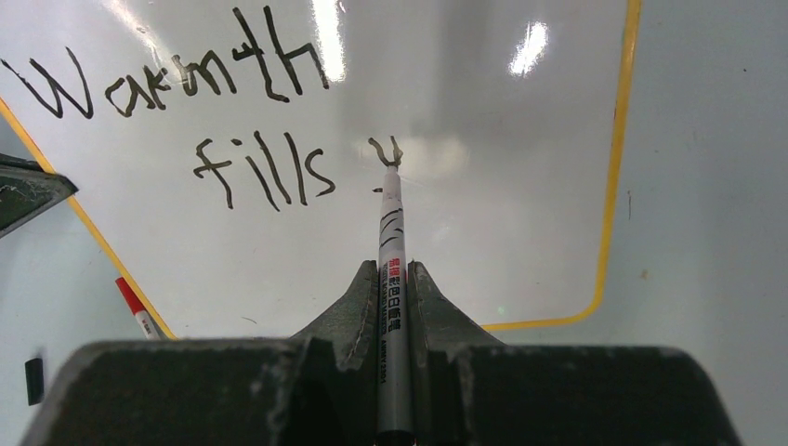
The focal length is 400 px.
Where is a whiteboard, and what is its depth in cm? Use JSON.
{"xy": [479, 79], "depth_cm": 21.4}
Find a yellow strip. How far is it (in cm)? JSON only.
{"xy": [600, 271], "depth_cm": 28.3}
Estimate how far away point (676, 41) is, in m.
0.359
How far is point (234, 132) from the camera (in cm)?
23.4
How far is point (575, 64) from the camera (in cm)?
20.9
